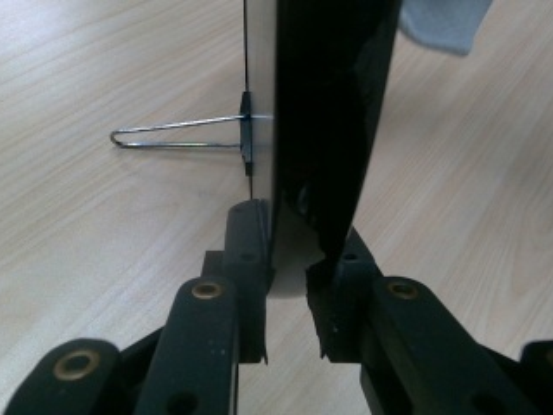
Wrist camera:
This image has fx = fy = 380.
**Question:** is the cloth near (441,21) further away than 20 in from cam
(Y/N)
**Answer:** N.

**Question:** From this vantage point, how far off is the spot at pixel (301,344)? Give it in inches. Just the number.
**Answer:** 6.9

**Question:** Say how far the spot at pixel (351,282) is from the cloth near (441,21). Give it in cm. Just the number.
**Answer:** 15.6

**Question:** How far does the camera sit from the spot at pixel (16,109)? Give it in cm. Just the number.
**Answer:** 19.3

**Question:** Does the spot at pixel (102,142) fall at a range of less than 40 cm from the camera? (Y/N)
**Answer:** Y.

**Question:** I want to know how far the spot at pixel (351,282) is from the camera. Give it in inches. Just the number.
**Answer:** 3.0

